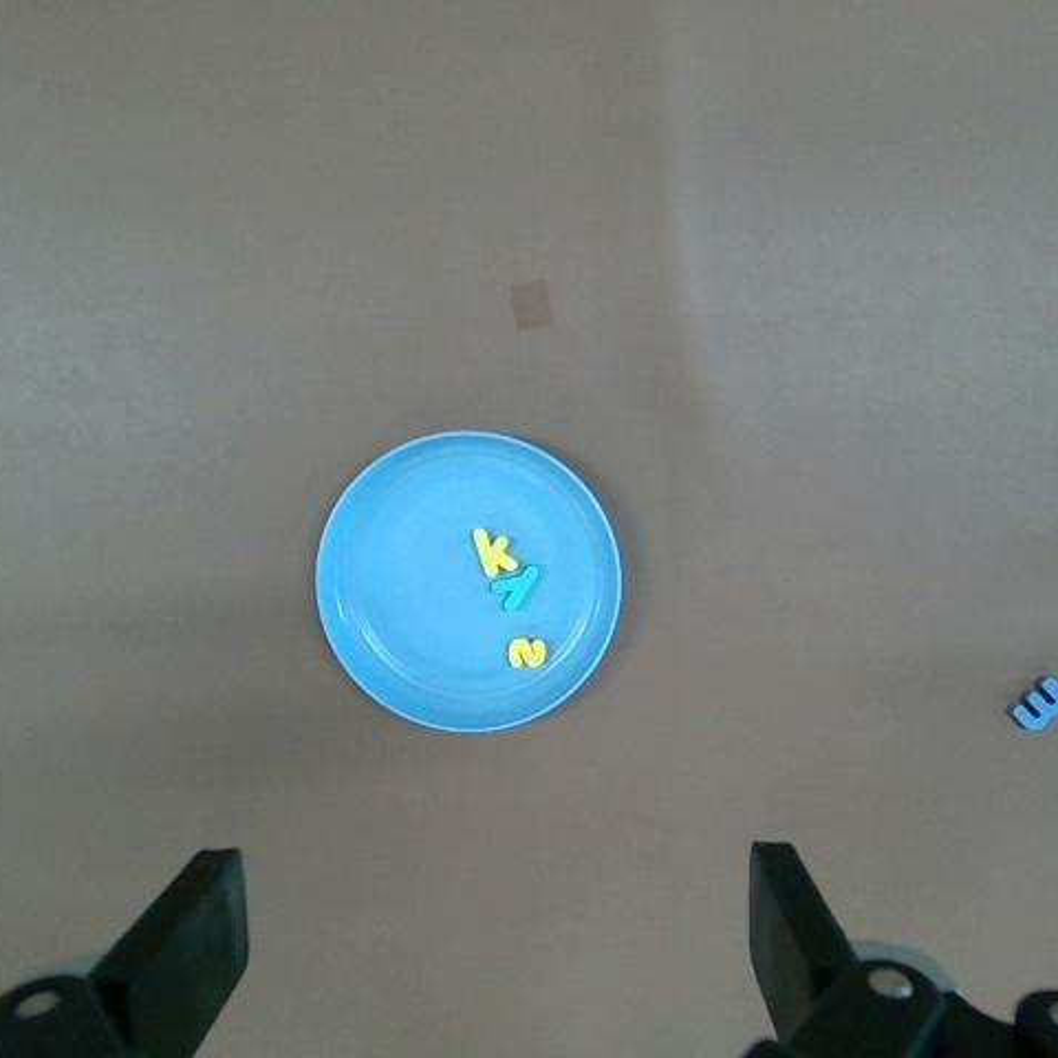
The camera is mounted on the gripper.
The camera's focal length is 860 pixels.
Question: Estimate the blue plate at (424,627)'s real width, not how big it looks in the image. Give it in inches. Answer in JSON.
Answer: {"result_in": 7.8}

